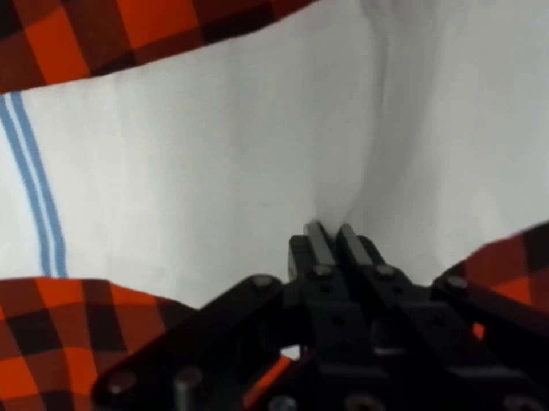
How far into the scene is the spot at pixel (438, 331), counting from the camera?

From the lens, the spot at pixel (438, 331) is about 9.8 centimetres away.

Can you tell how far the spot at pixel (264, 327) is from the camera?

The picture puts the spot at pixel (264, 327) at a depth of 11.8 centimetres.

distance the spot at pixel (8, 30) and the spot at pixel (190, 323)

Measured in 3D, the distance from the spot at pixel (8, 30) to the spot at pixel (190, 323) is 26.7 centimetres.

